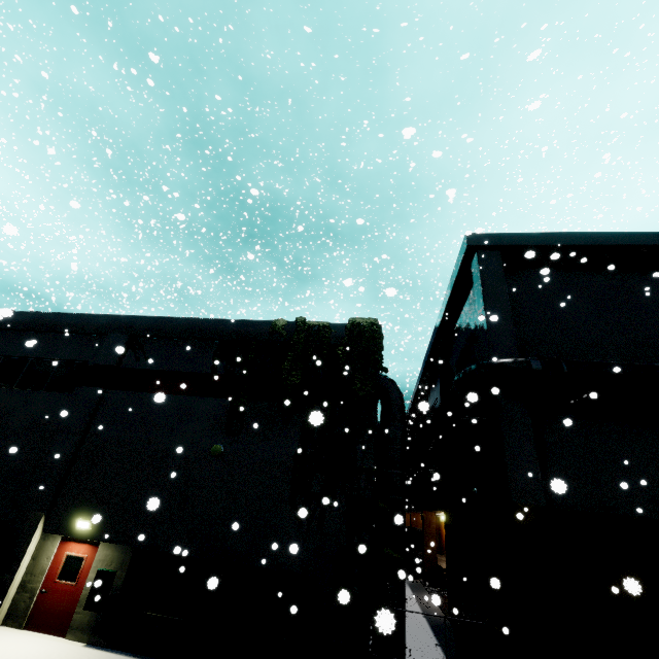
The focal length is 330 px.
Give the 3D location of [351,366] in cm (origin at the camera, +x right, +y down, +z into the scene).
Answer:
(86, 142, 1283)

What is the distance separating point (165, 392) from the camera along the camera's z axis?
13.2 m

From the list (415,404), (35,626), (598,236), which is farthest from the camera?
(415,404)

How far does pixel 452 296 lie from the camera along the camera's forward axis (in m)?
17.8

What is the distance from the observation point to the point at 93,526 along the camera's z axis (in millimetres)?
11047

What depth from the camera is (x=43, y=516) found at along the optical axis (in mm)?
11203

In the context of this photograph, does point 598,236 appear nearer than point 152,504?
No

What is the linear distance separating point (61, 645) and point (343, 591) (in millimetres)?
10226

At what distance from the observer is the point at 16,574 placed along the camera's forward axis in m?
10.4

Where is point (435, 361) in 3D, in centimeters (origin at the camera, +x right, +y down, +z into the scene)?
(810, 249, 2530)

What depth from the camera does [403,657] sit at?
956cm

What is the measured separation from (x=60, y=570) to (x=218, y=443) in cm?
604

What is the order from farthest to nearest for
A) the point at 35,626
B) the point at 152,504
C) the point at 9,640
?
the point at 35,626 → the point at 9,640 → the point at 152,504

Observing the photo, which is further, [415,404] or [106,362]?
[415,404]

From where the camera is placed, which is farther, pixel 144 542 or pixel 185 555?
pixel 144 542

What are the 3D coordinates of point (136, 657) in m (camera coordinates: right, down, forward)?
(-5.35, 9.09, 9.13)

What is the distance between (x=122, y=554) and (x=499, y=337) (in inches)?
589

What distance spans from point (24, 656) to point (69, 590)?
5.97 feet

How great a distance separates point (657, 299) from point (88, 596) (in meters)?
22.6

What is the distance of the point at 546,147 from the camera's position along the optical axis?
8.44 metres

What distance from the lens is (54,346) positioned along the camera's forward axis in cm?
1493

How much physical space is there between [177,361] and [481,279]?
1325 centimetres

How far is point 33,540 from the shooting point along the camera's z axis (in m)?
10.9
